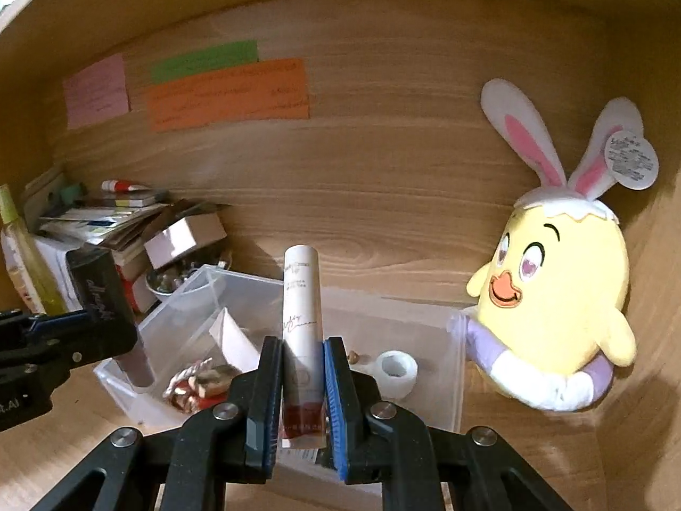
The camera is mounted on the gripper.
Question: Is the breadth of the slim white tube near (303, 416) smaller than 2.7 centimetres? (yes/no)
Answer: yes

